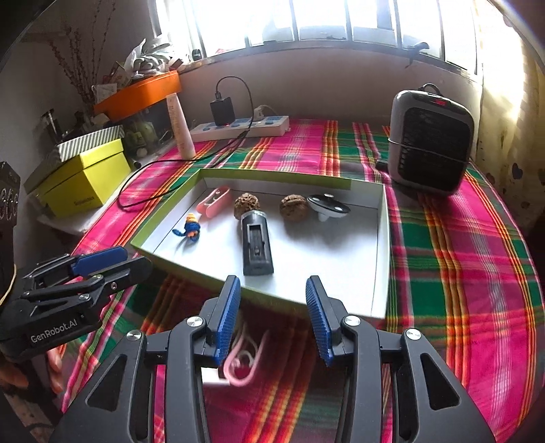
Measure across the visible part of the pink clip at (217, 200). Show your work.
True size ~ 4.7 cm
Opposite edges: (201, 214), (230, 190)
Apparent size = sqrt((230 - 201)**2 + (214 - 190)**2) = 38 px
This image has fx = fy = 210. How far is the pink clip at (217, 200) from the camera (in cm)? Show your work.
Depth = focal length * true size / apparent size = 210 * 4.7 / 38 = 26.0 cm
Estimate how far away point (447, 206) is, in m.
0.21
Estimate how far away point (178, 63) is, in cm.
43.0
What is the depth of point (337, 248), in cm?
19.3
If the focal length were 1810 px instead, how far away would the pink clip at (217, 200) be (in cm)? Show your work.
Depth = focal length * true size / apparent size = 1810 * 4.7 / 38 = 223.9 cm
